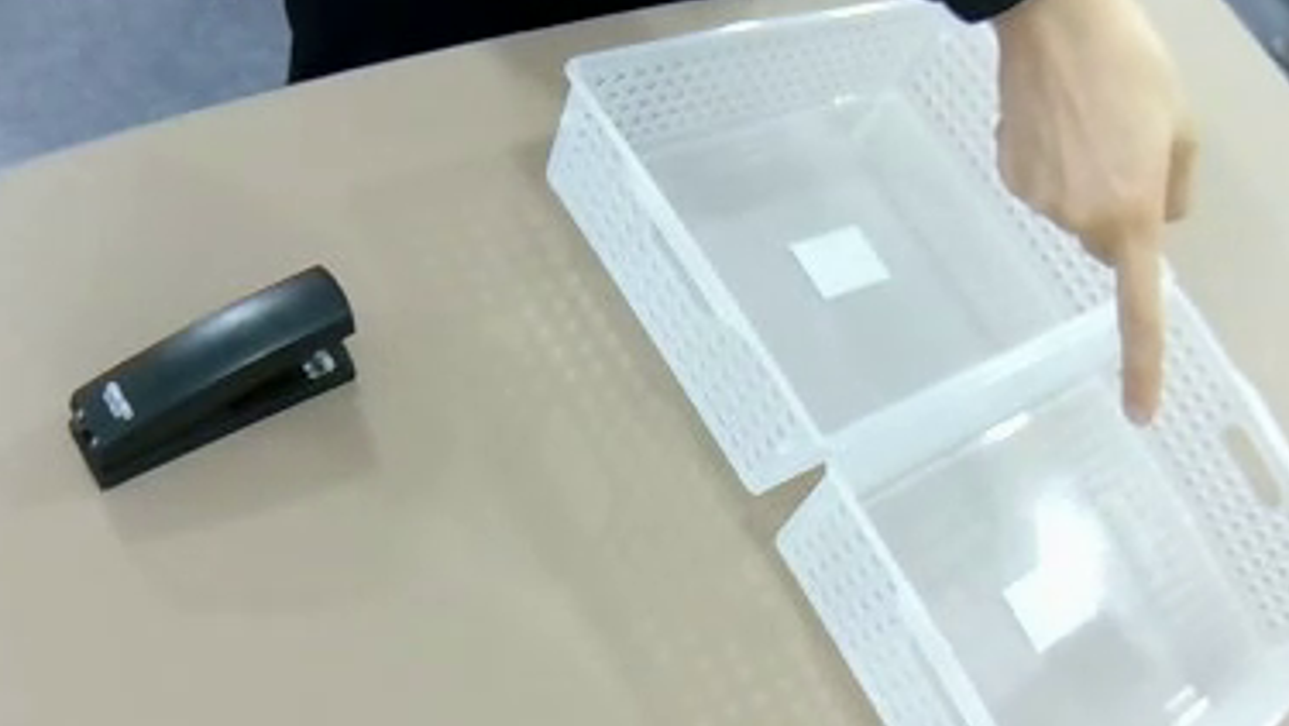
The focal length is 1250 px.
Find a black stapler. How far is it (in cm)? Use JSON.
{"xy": [269, 352], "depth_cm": 46.8}
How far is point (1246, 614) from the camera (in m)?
0.634
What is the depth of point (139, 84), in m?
1.658
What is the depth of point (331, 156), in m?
0.571
